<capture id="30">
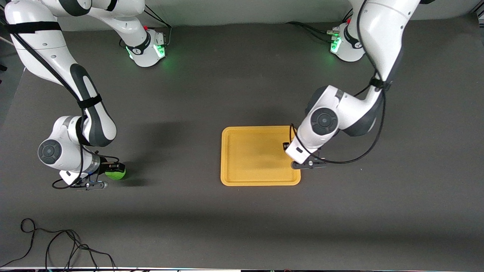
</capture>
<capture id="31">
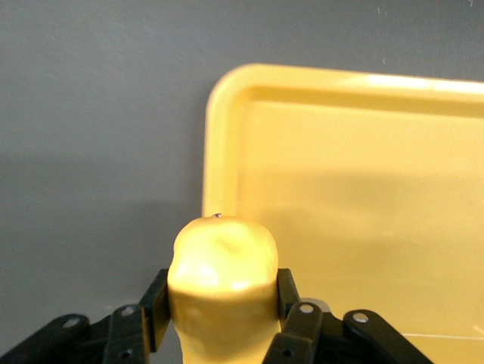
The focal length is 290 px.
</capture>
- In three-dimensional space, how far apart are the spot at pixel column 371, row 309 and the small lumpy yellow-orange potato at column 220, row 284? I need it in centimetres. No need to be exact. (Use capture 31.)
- 21 cm
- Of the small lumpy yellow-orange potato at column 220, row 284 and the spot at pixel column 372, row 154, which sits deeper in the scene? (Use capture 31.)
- the spot at pixel column 372, row 154
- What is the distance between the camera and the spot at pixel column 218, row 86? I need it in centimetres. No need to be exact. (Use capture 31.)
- 21 cm
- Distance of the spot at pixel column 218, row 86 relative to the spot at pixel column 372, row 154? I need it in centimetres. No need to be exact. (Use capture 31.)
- 14 cm
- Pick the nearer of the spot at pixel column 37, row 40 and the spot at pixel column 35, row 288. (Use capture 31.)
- the spot at pixel column 37, row 40
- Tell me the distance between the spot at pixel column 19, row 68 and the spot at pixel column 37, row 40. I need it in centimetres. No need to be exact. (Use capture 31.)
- 3 cm
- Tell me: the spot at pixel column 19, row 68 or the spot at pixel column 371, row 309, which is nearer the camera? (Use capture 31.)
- the spot at pixel column 19, row 68
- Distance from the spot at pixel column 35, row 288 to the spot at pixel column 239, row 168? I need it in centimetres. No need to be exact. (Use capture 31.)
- 23 cm
